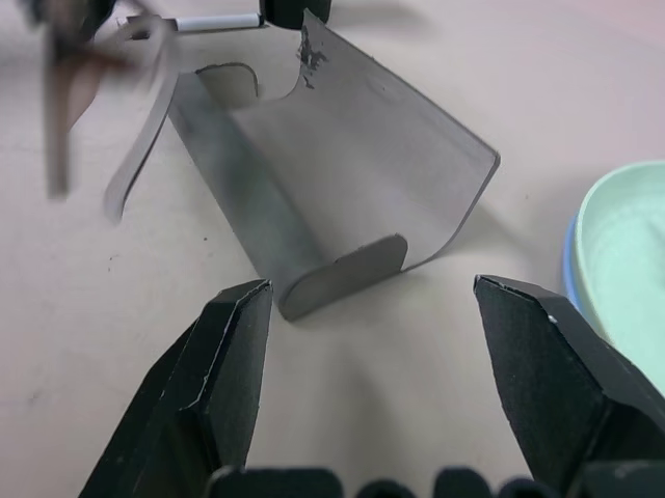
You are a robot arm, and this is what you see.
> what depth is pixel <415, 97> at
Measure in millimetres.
182 millimetres
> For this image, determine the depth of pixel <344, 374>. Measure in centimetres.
14.8 centimetres
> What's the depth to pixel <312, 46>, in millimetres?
225 millimetres
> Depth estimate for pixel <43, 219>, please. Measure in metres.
0.181 metres
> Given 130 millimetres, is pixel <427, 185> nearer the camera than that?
no
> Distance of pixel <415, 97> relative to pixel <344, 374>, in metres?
0.123 metres
